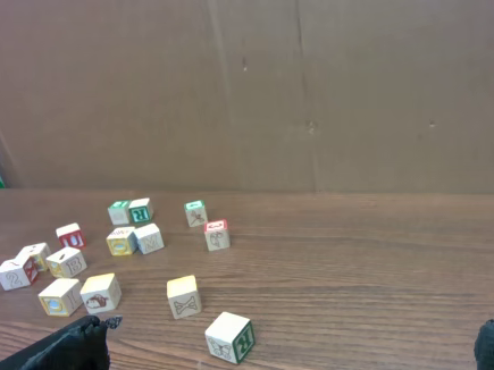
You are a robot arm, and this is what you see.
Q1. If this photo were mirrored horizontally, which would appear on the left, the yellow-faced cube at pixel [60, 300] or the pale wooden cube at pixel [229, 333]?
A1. The pale wooden cube

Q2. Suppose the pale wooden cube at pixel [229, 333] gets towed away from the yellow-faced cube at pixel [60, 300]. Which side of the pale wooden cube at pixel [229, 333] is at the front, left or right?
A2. Right

